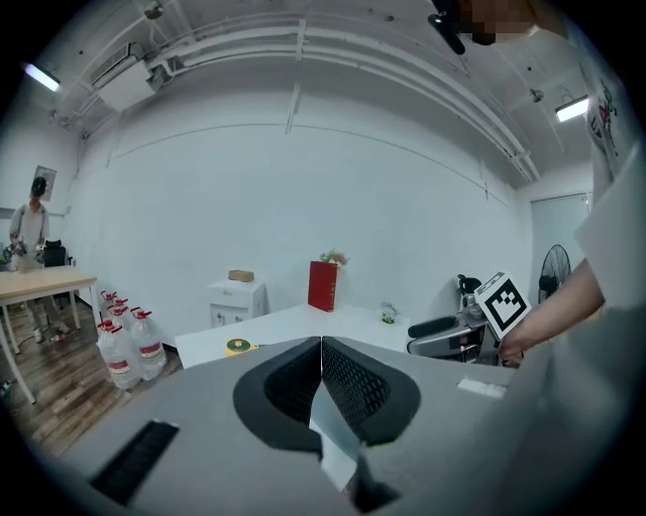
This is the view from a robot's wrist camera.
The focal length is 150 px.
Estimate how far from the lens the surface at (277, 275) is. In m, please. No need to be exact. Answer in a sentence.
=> The range from the camera to the surface at (277, 275) is 1.11 m.
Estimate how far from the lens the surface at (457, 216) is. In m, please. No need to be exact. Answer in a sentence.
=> The range from the camera to the surface at (457, 216) is 1.29 m.
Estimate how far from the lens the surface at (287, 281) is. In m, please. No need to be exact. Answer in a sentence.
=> The range from the camera to the surface at (287, 281) is 1.12 m.
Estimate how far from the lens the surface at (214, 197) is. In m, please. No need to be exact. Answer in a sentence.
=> The range from the camera to the surface at (214, 197) is 1.02 m.
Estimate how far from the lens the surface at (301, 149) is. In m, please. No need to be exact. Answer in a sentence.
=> The range from the camera to the surface at (301, 149) is 1.09 m.
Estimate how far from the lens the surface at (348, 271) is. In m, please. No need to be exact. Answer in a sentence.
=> The range from the camera to the surface at (348, 271) is 1.17 m.
